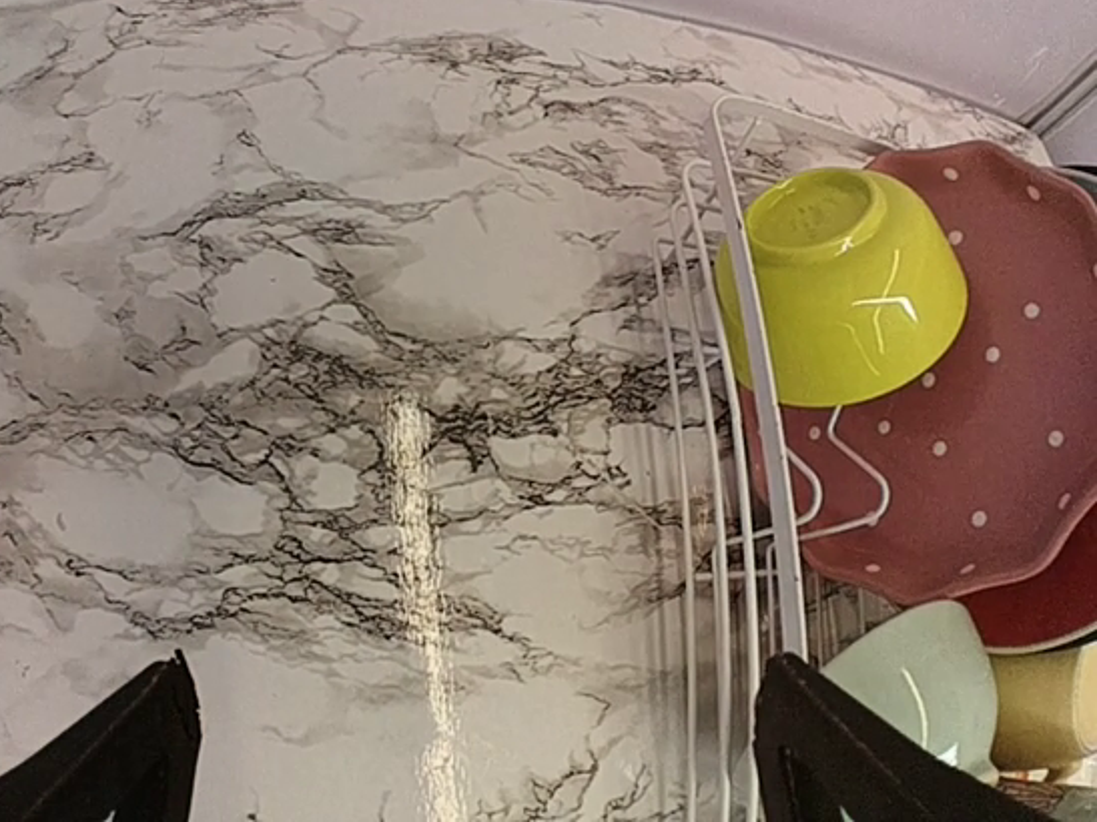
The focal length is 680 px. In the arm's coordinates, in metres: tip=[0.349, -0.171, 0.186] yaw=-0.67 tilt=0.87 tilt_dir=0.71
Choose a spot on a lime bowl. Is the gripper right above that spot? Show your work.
Lime bowl: pixel (863, 285)
Spot straight below the gripper: (377, 661)
Error right in the picture: about 0.150 m
Error up in the picture: about 0.116 m
Picture right, in the arm's axes = (cos(yaw), sin(yaw)) = (cos(-0.67), sin(-0.67)) = (0.784, -0.621)
Picture up, in the arm's axes = (-sin(yaw), cos(yaw)) = (0.621, 0.784)
Move = error right * picture right + error up * picture up = 0.150 * (0.784, -0.621) + 0.116 * (0.621, 0.784) = (0.190, -0.002) m
Target = tip + move = (0.349, -0.171) + (0.190, -0.002) = (0.539, -0.173) m
Length of the move = sqrt(0.190^2 + (-0.002)^2) = 0.190 m
Lined up (within 0.02 m)? 0.190 >= 0.02, so no
